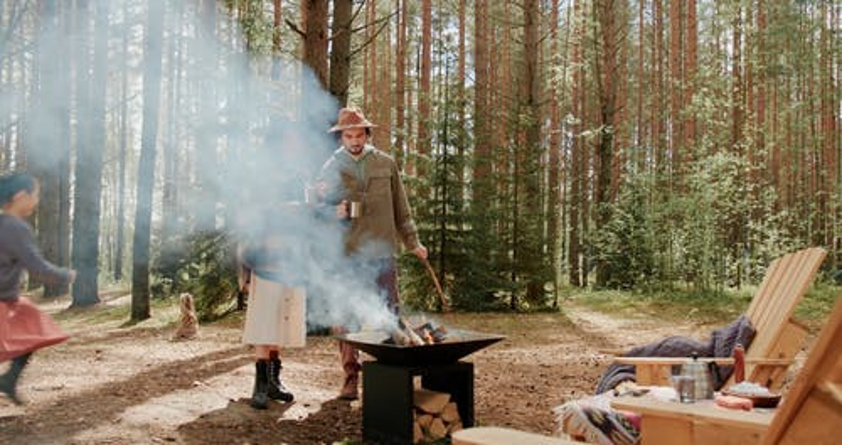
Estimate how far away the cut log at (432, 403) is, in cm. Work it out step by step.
Edge pixels: (413, 395), (449, 402)
Physical span ~ 22.6 cm
Span in pixels = sqrt((449 - 413)**2 + (402 - 395)**2) = 37 px
Focal length ~ 720 px
Depth = focal length * physical span / span in pixels = 720 * 22.6 / 37 = 439.8 cm
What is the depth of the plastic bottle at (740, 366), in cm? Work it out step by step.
Edge pixels: (739, 344), (739, 383)
Physical span ~ 19.0 cm
Span in pixels = 383 - 344 = 39 px
Depth = focal length * physical span / span in pixels = 720 * 19.0 / 39 = 350.8 cm
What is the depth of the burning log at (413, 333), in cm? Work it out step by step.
Edge pixels: (392, 331), (446, 336)
Physical span ~ 34.3 cm
Span in pixels = sqrt((446 - 392)**2 + (336 - 331)**2) = 54 px
Depth = focal length * physical span / span in pixels = 720 * 34.3 / 54 = 457.3 cm
